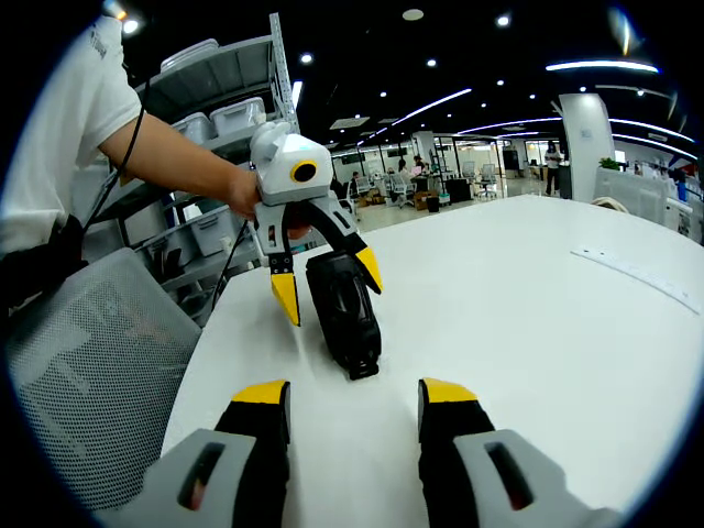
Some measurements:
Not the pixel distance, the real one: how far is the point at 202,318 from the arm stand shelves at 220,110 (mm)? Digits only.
1126
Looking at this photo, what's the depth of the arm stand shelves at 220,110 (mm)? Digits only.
837
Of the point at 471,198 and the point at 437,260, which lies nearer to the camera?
point at 437,260
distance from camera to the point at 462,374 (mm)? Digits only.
149
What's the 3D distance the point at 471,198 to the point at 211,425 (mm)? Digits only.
5118
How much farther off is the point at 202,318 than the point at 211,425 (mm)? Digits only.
928
